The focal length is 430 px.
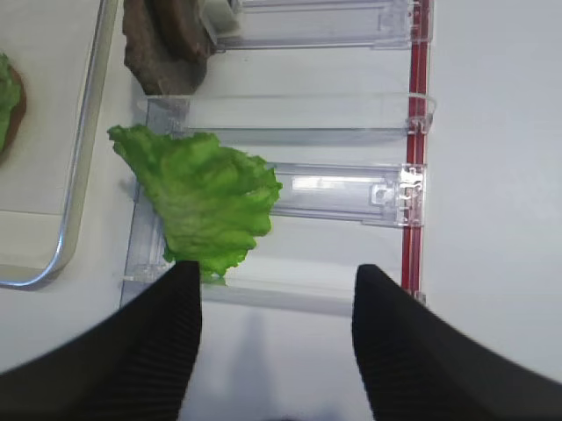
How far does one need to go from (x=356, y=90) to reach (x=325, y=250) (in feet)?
0.354

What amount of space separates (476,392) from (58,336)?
1.011 feet

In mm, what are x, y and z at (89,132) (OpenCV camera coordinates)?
(-143, -48, 317)

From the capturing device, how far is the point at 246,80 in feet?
0.995

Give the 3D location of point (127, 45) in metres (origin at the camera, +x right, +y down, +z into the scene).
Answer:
(-0.083, -0.081, 0.229)

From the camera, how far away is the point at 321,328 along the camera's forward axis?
0.867ft

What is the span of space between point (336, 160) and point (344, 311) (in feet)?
0.314

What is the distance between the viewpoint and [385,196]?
0.270 meters

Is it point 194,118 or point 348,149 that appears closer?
point 348,149

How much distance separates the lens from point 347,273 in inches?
10.50

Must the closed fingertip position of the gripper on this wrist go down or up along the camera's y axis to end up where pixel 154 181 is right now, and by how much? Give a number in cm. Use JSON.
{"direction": "up", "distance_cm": 3.3}

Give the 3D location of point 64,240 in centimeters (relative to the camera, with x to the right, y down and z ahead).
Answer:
(-15.3, 3.0, 30.2)

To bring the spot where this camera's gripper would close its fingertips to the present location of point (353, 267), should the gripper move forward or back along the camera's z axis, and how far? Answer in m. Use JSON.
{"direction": "forward", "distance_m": 0.144}

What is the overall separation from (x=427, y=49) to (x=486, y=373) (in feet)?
0.836

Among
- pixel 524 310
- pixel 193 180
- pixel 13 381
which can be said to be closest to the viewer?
pixel 13 381

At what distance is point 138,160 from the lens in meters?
0.221

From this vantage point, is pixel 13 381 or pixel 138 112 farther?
pixel 138 112

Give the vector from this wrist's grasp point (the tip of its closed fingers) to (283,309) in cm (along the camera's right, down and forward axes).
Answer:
(0.0, 4.6, 14.8)

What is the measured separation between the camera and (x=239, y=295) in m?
0.278

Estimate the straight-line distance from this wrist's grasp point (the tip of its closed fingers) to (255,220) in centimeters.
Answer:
14.3

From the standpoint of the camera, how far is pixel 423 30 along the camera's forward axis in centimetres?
28.4

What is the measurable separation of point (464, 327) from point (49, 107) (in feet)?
1.064

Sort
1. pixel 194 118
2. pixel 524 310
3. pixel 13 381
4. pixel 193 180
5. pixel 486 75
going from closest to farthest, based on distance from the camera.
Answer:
pixel 13 381 < pixel 193 180 < pixel 524 310 < pixel 486 75 < pixel 194 118

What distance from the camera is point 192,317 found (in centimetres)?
11.0

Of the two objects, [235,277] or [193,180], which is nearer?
[193,180]

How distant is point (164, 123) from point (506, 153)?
0.227 metres

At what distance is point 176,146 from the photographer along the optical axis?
20.6cm
